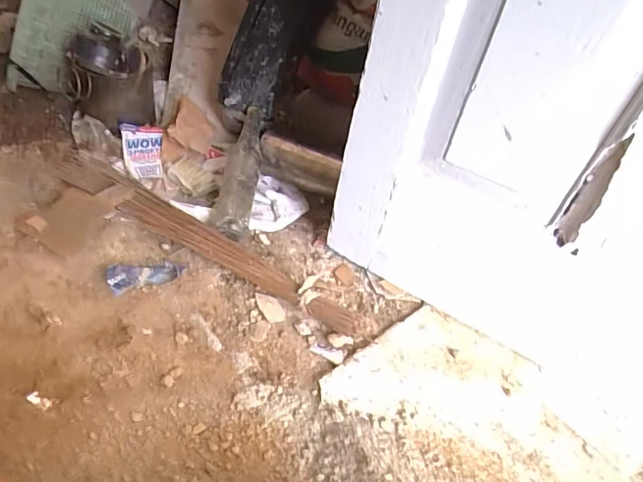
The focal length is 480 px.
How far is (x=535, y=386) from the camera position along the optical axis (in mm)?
651

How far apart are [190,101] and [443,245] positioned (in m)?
0.609

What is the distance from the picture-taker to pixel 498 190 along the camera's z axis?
1.889ft

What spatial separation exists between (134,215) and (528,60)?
0.599 meters

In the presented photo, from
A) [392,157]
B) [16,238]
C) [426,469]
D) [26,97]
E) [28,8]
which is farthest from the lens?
[26,97]

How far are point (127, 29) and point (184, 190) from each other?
0.412 meters

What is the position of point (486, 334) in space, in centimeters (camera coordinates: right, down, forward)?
(22.9, 13.1, 69.2)

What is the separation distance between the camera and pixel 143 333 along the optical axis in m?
0.642

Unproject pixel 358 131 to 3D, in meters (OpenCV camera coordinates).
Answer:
(0.046, -0.140, 0.620)

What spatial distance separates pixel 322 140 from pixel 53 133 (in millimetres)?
573

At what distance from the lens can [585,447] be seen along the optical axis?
605 mm

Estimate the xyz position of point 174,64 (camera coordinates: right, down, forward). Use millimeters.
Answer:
(-347, -416, 1115)

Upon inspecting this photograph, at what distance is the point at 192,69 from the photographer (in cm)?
107.4

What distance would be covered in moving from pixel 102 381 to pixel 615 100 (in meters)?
0.637

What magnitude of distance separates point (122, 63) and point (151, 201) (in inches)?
11.35

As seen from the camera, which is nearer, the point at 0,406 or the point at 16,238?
the point at 0,406

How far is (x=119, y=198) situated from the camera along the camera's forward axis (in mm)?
771

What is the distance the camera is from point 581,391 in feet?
2.130

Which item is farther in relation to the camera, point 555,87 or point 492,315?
point 492,315

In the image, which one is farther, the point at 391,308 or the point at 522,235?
the point at 391,308

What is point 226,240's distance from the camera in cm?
73.8

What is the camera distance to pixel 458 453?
1.885 feet

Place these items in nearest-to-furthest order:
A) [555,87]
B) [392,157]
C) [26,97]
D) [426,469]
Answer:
1. [555,87]
2. [426,469]
3. [392,157]
4. [26,97]
